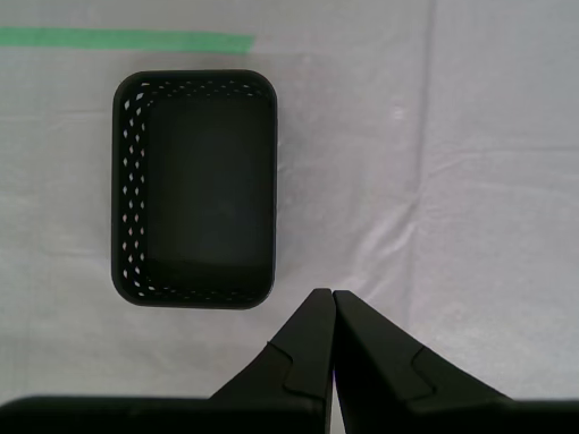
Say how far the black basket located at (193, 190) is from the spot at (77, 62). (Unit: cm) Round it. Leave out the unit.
17
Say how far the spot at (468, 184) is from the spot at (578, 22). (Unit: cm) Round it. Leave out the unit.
17
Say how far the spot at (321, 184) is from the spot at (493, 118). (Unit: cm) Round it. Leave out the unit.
16
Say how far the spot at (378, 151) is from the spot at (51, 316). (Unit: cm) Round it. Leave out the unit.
36
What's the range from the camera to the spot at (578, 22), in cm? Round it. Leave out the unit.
39
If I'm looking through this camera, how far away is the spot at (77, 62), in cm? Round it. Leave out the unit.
44
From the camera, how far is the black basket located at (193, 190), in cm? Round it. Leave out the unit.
42
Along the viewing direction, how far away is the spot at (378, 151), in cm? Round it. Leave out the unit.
41
